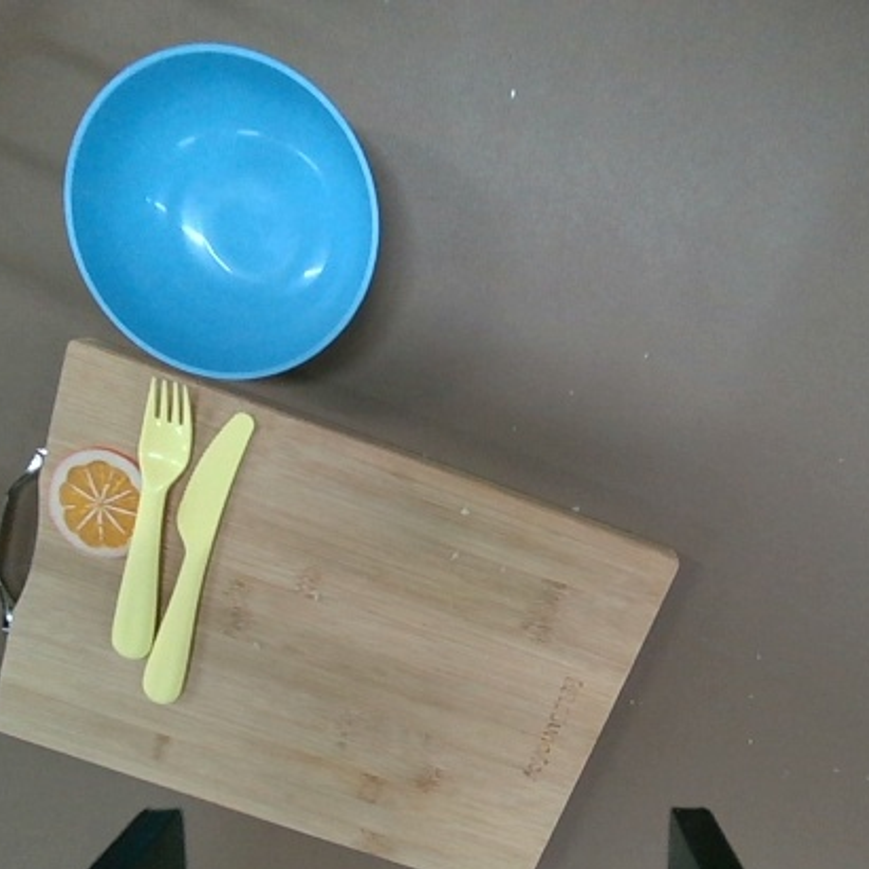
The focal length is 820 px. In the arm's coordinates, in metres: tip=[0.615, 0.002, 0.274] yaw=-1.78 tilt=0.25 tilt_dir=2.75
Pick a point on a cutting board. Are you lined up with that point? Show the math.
Cutting board: pixel (419, 635)
Going straight down, the gripper lands at: (482, 459)
Error right in the image ≈ -0.036 m
Error up in the image ≈ -0.094 m
Image right, in the arm's axes = (cos(yaw), sin(yaw)) = (cos(-1.78), sin(-1.78)) = (-0.208, -0.978)
Image up, in the arm's axes = (-sin(yaw), cos(yaw)) = (0.978, -0.208)
Move = error right * image right + error up * image up = -0.036 * (-0.208, -0.978) + (-0.094) * (0.978, -0.208) = (-0.084, 0.055) m
Target = tip + move = (0.615, 0.002) + (-0.084, 0.055) = (0.531, 0.057) m
Distance to move = sqrt((-0.084)^2 + 0.055^2) = 0.100 m
Lined up (within 0.02 m)? 0.100 >= 0.02, so no
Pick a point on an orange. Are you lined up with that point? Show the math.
Orange: pixel (96, 481)
Going straight down, the gripper lands at: (482, 459)
Error right in the image ≈ -0.200 m
Error up in the image ≈ -0.004 m
Image right, in the arm's axes = (cos(yaw), sin(yaw)) = (cos(-1.78), sin(-1.78)) = (-0.208, -0.978)
Image up, in the arm's axes = (-sin(yaw), cos(yaw)) = (0.978, -0.208)
Move = error right * image right + error up * image up = -0.200 * (-0.208, -0.978) + (-0.004) * (0.978, -0.208) = (0.038, 0.196) m
Target = tip + move = (0.615, 0.002) + (0.038, 0.196) = (0.653, 0.198) m
Distance to move = sqrt(0.038^2 + 0.196^2) = 0.200 m
Lined up (within 0.02 m)? 0.200 >= 0.02, so no
